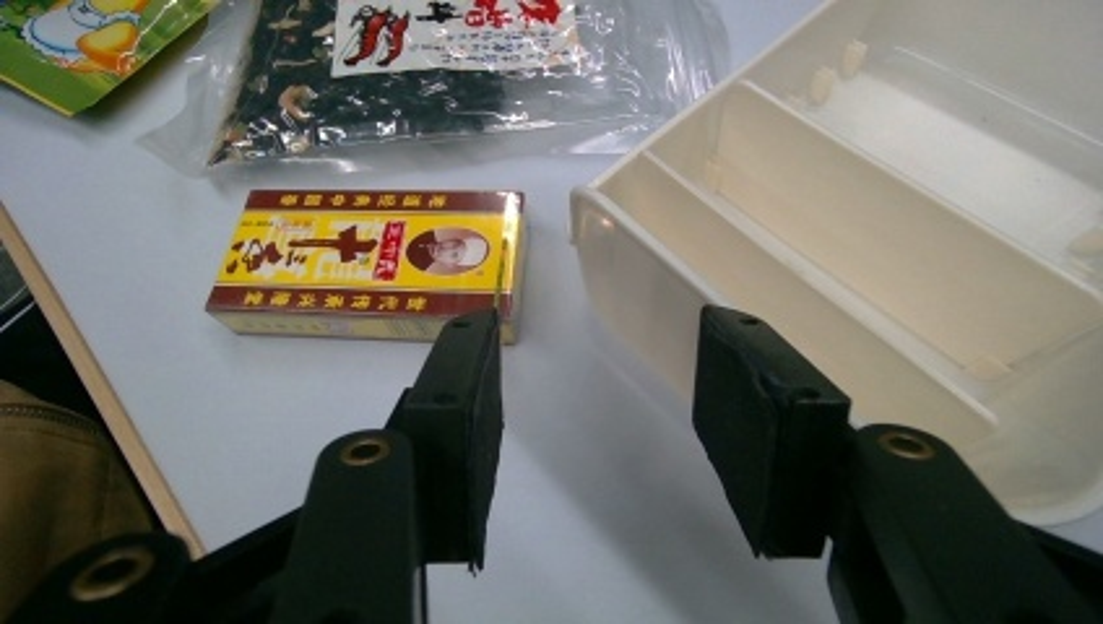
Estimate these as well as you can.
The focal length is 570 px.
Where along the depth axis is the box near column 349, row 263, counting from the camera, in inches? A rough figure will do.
Around 9 in.

